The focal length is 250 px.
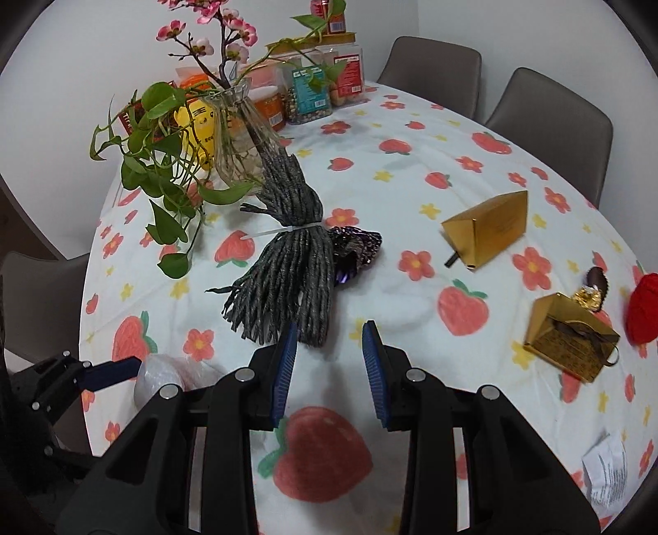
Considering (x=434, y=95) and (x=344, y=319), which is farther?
(x=434, y=95)

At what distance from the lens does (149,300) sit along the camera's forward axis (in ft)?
0.79

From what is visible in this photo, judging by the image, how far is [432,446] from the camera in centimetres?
4.9

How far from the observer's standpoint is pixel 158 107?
13.6 centimetres

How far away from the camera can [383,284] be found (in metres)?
0.22

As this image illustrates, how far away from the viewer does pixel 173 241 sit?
9.09 inches

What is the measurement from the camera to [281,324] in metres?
0.17

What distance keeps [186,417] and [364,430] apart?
13.5cm

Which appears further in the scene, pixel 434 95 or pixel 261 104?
pixel 434 95

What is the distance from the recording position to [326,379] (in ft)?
0.59

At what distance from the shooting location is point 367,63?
77.6 centimetres

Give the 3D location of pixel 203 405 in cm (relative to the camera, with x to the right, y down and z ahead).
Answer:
(-4.2, 4.7, 6.7)

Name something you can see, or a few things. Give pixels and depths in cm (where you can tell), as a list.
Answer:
- bag (165, 371): 12.6 cm
- chocolate wrapper (592, 292)
- paper slip (609, 469)
- purple wrapper (358, 247): 19.9 cm

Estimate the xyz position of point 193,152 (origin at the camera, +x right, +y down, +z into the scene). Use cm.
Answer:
(-19.6, -16.2, 30.2)

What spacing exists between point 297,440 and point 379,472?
0.214 ft

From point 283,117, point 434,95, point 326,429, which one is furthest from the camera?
point 434,95

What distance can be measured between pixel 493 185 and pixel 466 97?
641 mm
